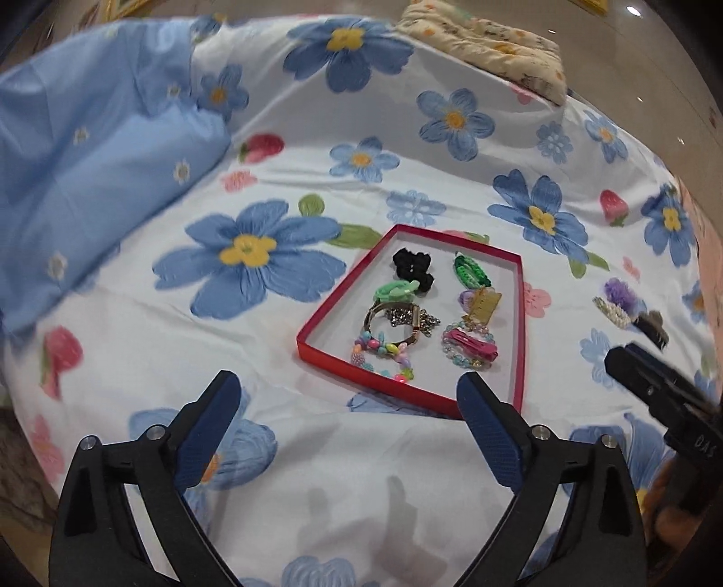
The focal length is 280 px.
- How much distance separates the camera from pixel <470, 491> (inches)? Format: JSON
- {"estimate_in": 5.5}
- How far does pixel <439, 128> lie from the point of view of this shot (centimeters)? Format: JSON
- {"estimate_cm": 49.1}
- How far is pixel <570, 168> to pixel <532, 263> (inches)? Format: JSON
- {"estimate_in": 14.6}
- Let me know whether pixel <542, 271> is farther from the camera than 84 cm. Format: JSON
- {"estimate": false}
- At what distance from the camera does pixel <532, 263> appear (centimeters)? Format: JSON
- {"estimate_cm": 39.5}
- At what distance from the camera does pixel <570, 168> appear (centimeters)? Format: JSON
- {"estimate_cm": 47.5}
